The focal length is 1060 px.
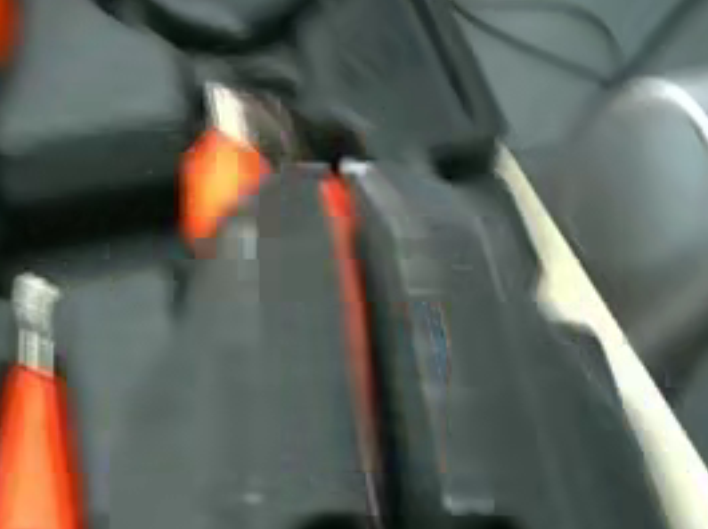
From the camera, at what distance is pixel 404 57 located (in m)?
0.19

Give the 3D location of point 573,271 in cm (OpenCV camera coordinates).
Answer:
(4.1, 0.1, 20.4)

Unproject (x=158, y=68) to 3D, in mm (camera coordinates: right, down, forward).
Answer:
(-35, -35, 187)

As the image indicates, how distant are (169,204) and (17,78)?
39 mm

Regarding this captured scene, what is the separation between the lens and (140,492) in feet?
0.19

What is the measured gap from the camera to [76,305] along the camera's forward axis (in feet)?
0.51

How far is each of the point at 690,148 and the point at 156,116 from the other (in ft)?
0.84

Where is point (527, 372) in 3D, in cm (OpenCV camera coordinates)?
(1.0, 0.6, 6.4)

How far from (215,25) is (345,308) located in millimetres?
144

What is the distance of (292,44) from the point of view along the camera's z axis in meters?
0.20

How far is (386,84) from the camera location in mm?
189

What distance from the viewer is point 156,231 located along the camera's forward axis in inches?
7.23

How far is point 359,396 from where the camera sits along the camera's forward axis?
0.06m

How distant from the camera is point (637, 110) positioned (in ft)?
1.33

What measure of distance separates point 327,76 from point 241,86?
0.051ft

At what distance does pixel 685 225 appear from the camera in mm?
384
